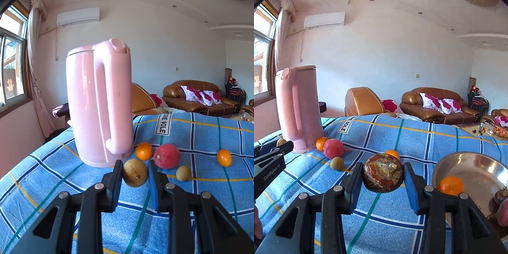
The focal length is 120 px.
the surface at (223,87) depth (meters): 2.98
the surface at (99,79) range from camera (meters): 0.16
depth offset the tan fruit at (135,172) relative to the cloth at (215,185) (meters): -0.05
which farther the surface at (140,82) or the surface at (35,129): surface at (140,82)
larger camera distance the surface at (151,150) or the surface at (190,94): surface at (190,94)
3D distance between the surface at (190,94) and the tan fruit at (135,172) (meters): 2.39
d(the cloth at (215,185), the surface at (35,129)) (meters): 2.11
